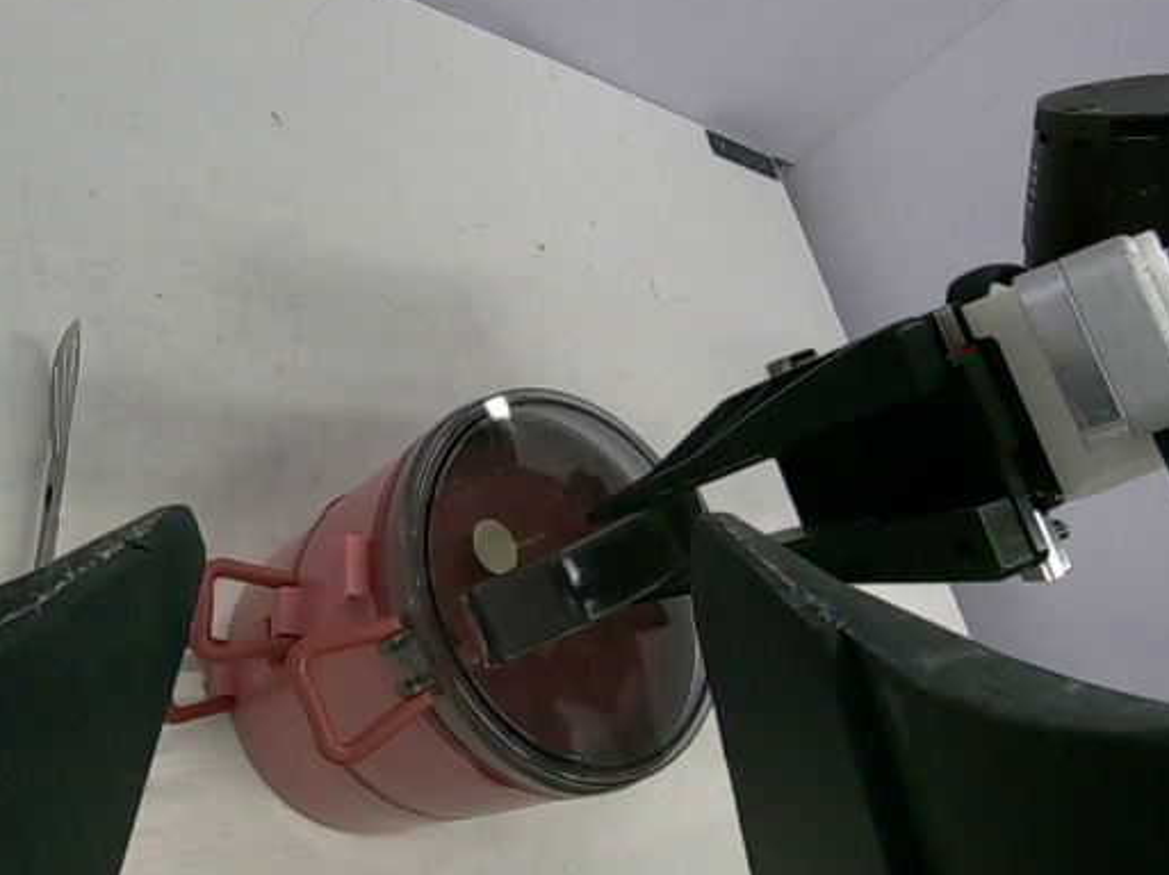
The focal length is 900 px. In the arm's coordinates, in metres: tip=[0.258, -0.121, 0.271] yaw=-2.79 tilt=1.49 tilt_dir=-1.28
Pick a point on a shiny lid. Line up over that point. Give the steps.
Shiny lid: at (584, 716)
Where the gripper would land: (52, 792)
Gap right in the image ≈ 0.127 m
Gap up in the image ≈ 0.014 m
Image right, in the arm's axes = (cos(yaw), sin(yaw)) = (cos(-2.79), sin(-2.79)) = (-0.939, -0.344)
Image up, in the arm's axes = (-sin(yaw), cos(yaw)) = (0.344, -0.939)
Move = gap right × image right + gap up × image up = 0.127 × (-0.939, -0.344) + 0.014 × (0.344, -0.939) = (-0.114, -0.057) m
Goal = tip + move = (0.258, -0.121) + (-0.114, -0.057) = (0.144, -0.178) m
Length of the move = √((-0.114)² + (-0.057)²) = 0.127 m
Lined up before the move (within 0.02 m)? 0.127 ≥ 0.02, so no
